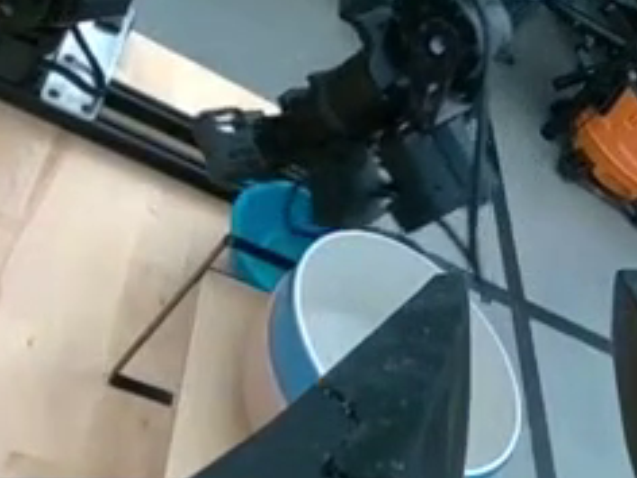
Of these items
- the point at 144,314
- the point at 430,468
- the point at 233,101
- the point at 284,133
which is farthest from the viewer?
the point at 233,101

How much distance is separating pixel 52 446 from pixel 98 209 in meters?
0.225

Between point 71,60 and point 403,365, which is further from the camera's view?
point 71,60

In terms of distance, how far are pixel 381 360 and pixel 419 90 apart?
51.1 cm

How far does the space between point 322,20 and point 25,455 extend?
2.678 m

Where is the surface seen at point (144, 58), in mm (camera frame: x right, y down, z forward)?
(-180, -192, 943)

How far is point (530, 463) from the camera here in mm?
2231

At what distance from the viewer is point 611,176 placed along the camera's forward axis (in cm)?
333.9

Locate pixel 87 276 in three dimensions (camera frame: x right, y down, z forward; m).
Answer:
(-0.181, 0.028, 0.743)

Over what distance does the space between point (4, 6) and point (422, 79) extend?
39.4 centimetres

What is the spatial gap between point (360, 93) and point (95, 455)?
31.3 centimetres

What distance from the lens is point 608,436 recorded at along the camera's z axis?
8.126 feet

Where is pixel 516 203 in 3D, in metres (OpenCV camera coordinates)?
(0.704, -0.124, 3.028)

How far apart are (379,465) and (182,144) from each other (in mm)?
839

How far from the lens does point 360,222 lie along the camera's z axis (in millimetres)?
681

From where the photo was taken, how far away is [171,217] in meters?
0.834

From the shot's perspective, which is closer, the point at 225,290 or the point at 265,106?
the point at 225,290

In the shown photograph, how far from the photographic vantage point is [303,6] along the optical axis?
3.110 m

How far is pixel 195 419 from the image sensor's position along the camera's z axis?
53.1 centimetres

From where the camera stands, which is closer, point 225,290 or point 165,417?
point 225,290

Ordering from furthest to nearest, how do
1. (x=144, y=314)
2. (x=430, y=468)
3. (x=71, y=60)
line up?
(x=71, y=60)
(x=144, y=314)
(x=430, y=468)

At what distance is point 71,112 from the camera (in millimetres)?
820

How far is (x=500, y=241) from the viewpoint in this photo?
2811mm
